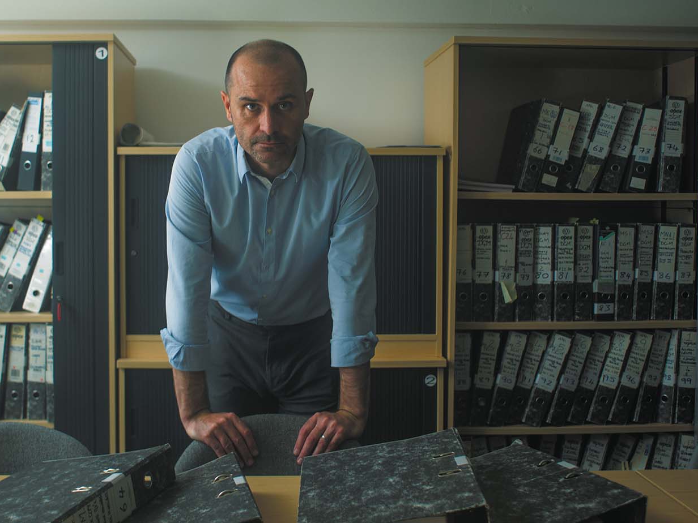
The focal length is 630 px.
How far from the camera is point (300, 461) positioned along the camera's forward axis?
1267mm

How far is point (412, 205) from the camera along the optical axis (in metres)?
2.25

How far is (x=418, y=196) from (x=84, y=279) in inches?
47.3

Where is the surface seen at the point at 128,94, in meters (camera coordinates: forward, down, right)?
(2.27, -0.62, -0.83)

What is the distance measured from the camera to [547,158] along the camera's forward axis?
2416 millimetres

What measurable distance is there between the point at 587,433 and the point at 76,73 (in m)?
2.29

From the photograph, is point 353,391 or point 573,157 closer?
point 353,391

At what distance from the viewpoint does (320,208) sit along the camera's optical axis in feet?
5.23

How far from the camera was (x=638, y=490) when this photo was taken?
115cm

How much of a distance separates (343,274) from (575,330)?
52.6 inches

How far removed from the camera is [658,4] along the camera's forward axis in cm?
268

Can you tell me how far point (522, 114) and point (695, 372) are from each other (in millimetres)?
1139

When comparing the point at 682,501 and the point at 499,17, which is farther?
the point at 499,17

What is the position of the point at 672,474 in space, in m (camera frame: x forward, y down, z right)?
(1.26, 0.40, 0.60)

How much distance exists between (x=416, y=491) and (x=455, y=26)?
7.10 ft

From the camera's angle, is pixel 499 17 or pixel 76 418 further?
pixel 499 17

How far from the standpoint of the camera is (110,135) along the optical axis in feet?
6.76

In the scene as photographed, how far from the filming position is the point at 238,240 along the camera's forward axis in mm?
1608

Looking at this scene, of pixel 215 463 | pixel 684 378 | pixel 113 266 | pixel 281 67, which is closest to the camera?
pixel 215 463

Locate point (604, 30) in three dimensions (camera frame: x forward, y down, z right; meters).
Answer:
(2.68, -0.93, 1.02)

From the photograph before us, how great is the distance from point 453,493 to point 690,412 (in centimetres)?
201

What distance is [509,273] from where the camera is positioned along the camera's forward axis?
2.38 m

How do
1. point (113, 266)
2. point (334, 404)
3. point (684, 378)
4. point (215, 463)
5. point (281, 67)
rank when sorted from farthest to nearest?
point (684, 378), point (113, 266), point (334, 404), point (281, 67), point (215, 463)
